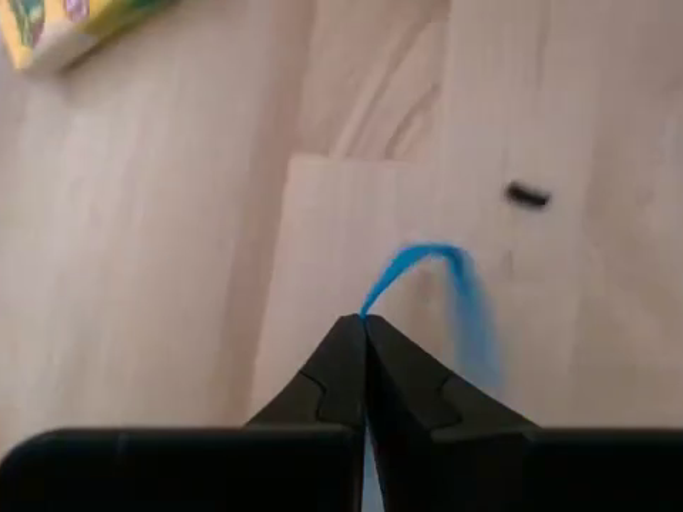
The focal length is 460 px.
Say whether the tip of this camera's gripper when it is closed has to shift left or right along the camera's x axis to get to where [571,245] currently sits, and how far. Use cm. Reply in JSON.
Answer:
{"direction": "right", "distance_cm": 6.0}

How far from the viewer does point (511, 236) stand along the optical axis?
0.451ft

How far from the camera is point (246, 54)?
165 mm

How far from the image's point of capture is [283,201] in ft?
0.50

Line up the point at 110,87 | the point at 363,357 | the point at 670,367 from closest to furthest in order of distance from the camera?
the point at 363,357 → the point at 670,367 → the point at 110,87

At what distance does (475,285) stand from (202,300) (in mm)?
88

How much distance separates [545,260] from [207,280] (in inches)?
4.18

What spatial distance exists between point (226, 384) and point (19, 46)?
14.5cm

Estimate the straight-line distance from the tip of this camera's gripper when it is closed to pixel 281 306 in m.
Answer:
0.04

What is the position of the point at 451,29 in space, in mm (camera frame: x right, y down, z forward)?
(36, -74, 151)

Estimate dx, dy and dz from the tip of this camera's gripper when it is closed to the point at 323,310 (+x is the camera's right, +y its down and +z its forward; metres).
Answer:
(-0.011, -0.003, 0.035)

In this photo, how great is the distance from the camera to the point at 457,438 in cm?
5.4

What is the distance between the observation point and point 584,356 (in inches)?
5.07

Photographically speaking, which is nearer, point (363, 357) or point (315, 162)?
point (363, 357)

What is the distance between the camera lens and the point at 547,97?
142mm

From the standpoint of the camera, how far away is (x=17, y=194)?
0.18 metres

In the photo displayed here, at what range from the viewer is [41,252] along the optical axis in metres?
0.17

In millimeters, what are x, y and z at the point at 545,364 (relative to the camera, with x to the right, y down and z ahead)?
(57, 30, 130)

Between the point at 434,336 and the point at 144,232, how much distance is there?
10.6 cm

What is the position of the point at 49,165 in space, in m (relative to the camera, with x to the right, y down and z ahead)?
(-0.115, -0.035, 0.175)

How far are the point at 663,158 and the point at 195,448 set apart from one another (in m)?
0.15

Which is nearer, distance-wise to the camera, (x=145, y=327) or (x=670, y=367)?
(x=670, y=367)

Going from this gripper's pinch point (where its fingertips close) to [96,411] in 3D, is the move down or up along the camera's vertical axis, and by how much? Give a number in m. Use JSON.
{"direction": "down", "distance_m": 0.034}

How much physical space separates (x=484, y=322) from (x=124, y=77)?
15.8 cm

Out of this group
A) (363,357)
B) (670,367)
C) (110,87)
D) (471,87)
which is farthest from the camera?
(110,87)

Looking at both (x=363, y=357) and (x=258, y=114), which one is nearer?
(x=363, y=357)

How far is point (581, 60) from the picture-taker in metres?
0.14
